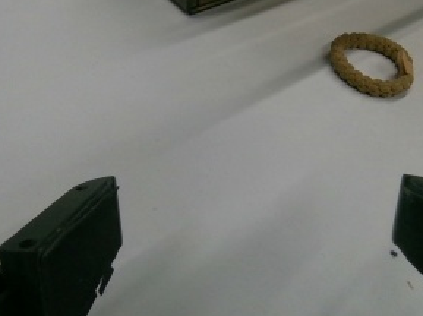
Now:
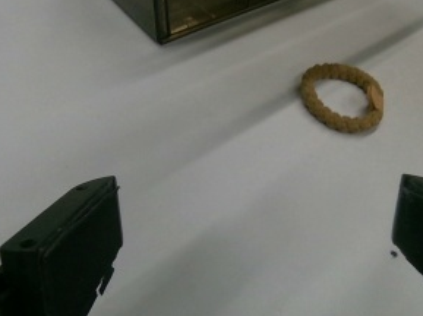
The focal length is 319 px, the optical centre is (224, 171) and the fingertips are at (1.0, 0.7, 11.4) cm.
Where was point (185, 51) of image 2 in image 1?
[214, 21]
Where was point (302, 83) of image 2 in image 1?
[332, 50]
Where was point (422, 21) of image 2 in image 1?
out of view
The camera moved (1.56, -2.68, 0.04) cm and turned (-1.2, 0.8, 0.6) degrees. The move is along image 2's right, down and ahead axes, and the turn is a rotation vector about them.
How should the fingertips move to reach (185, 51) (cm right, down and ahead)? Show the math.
Same point in image 1: (214, 21)
Lens distortion: small
Without the rotation = (214, 21) rotated by (1.2, -0.8, -0.6) degrees = (208, 13)
Disparity in y = 13 − 51 = -38 px
Pixels from centre = 13 − 171 = -158 px
Depth = (focal length × move down − pixels from centre × move ahead) / disparity = (319 × (-2.68) − (-158) × 0.04) / (-38) = (-854.92 − (-6.32)) / (-38) = -848.6 / (-38) = 22.3 cm
Right of the camera = (x − centre x) × depth / focal length = (185 − 224) × 22.3 / 319 = -2.7 cm
Down from the camera = (y − centre y) × depth / focal length = (51 − 171) × 22.3 / 319 = -8.4 cm
Offset = (right, down, depth) − fingertips = (-2.7, -8.4, 22.3) − (1.0, 0.7, 11.4) = (-3.7, -9.1, 10.9) cm
Would the fingertips close on that exact spot? no
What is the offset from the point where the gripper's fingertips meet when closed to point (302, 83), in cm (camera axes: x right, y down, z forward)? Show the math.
Same point in image 1: (332, 50)
Lens distortion: small
Without the rotation = (332, 50) rotated by (1.2, -0.8, -0.6) degrees = (327, 42)
Disparity in y = 42 − 83 = -41 px
Pixels from centre = 42 − 171 = -129 px
Depth = (focal length × move down − pixels from centre × move ahead) / disparity = (319 × (-2.68) − (-129) × 0.04) / (-41) = (-854.92 − (-5.16)) / (-41) = -849.76 / (-41) = 20.7 cm
Right of the camera = (x − centre x) × depth / focal length = (302 − 224) × 20.7 / 319 = 5.1 cm
Down from the camera = (y − centre y) × depth / focal length = (83 − 171) × 20.7 / 319 = -5.7 cm
Offset = (right, down, depth) − fingertips = (5.1, -5.7, 20.7) − (1.0, 0.7, 11.4) = (4.1, -6.4, 9.3) cm
Would the fingertips close on that exact spot? no
